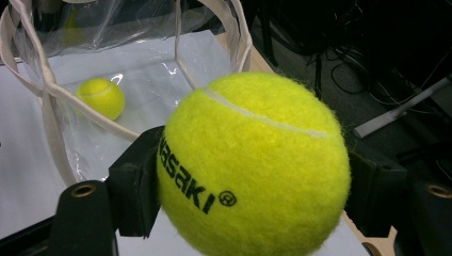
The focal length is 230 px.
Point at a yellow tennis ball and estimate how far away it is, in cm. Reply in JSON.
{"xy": [254, 164], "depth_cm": 5.9}
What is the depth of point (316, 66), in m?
1.57
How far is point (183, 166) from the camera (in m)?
0.07
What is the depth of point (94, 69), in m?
0.41
